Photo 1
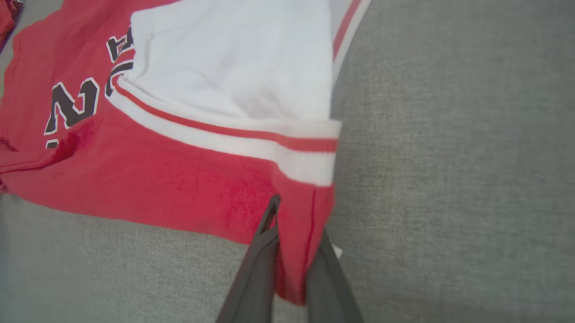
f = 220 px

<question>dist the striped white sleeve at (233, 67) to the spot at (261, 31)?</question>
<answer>0.9 in.</answer>
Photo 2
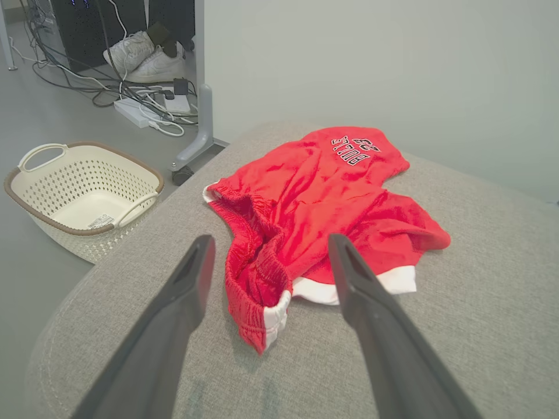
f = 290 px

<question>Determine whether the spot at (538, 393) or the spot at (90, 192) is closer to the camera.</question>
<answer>The spot at (538, 393).</answer>
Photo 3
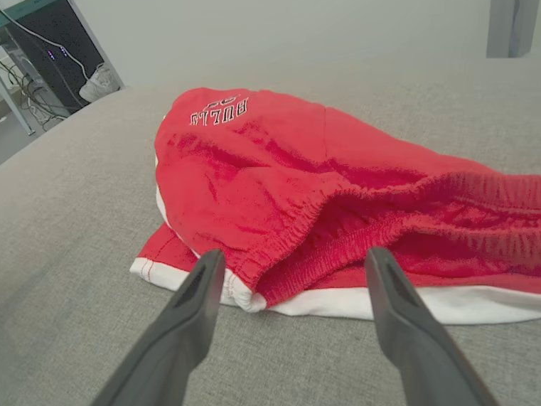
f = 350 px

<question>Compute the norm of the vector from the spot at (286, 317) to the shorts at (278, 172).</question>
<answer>3.3 in.</answer>
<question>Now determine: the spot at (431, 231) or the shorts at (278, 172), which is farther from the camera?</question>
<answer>The shorts at (278, 172).</answer>
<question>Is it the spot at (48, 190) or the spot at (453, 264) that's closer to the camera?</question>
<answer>The spot at (453, 264).</answer>
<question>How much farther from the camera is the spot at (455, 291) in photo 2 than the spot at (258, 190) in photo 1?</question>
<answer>5.5 in.</answer>
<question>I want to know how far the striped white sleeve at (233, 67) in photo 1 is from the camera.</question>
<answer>4.5 in.</answer>
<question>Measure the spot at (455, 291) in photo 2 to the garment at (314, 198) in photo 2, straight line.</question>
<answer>6.0 in.</answer>
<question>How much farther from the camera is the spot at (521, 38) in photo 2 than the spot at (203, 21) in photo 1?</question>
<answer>15.0 in.</answer>
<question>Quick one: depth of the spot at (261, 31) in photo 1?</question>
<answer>4.4 in.</answer>
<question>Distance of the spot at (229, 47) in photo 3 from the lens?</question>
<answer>31.6 in.</answer>
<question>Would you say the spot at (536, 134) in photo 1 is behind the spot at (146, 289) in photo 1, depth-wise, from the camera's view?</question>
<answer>No.</answer>
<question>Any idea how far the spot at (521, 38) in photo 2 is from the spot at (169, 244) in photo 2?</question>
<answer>27.1 in.</answer>
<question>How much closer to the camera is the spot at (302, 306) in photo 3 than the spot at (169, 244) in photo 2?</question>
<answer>3.7 in.</answer>
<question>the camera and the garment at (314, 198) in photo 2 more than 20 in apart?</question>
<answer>No.</answer>
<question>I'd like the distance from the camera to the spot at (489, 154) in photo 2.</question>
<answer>25.1 in.</answer>
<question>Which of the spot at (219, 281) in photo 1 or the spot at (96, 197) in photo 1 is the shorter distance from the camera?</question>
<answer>The spot at (219, 281) in photo 1.</answer>
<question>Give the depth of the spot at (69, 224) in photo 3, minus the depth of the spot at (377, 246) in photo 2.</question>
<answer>3.2 in.</answer>
